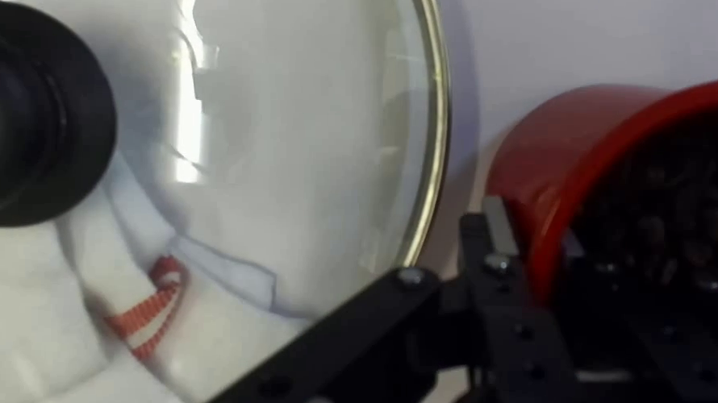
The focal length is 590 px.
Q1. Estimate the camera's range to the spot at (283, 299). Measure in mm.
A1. 211

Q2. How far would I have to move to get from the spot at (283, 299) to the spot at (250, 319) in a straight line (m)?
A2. 0.013

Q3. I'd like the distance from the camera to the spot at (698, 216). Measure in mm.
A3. 166

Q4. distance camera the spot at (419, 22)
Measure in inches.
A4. 7.4

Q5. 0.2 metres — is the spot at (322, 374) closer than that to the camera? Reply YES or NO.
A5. YES

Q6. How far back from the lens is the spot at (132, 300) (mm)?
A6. 203

